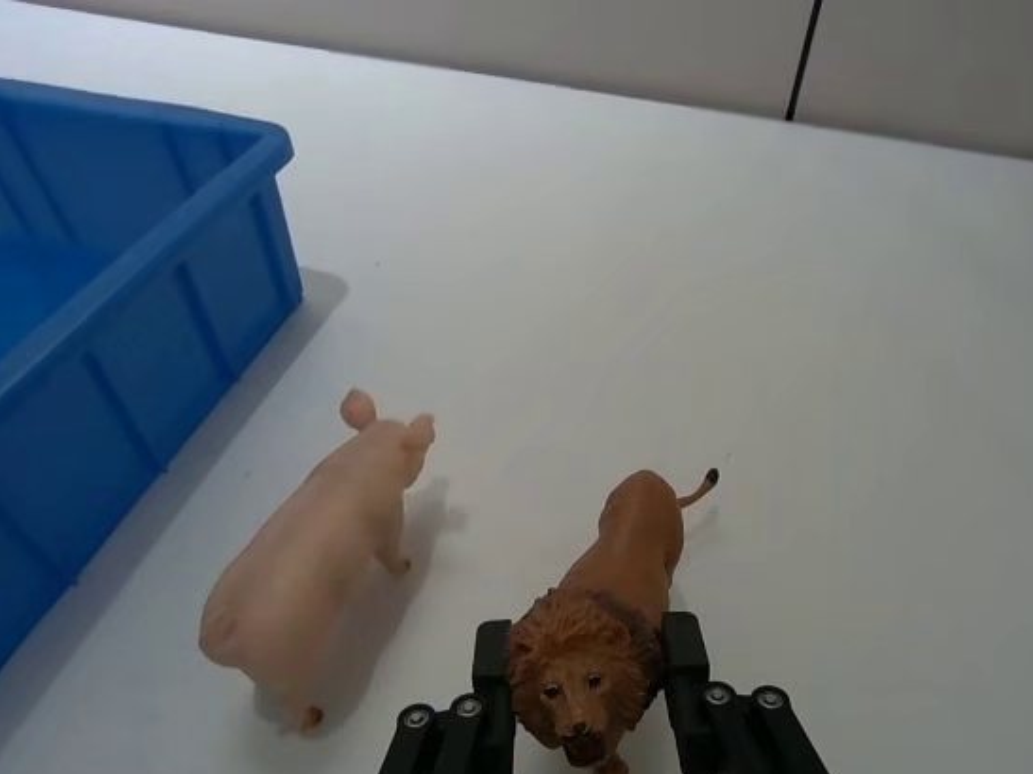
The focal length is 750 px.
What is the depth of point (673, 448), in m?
0.28
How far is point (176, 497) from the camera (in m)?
0.25
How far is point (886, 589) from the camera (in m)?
0.23
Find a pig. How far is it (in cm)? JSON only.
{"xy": [274, 605], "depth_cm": 17.4}
